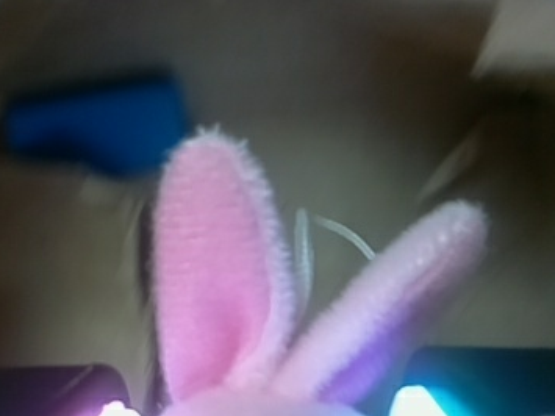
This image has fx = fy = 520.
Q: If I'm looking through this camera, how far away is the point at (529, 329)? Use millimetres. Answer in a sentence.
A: The camera sees the point at (529, 329) at a depth of 210mm.
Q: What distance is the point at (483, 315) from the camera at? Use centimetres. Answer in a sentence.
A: Looking through the camera, the point at (483, 315) is about 21.1cm away.
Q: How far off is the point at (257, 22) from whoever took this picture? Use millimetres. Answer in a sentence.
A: The z-distance from the camera to the point at (257, 22) is 227mm.
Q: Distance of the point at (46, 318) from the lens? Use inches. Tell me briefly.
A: The point at (46, 318) lies at roughly 8.1in from the camera.
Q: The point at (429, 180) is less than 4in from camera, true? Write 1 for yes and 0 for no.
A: 0
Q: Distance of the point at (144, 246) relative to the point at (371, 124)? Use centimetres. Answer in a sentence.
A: The straight-line distance between the point at (371, 124) and the point at (144, 246) is 11.0cm.
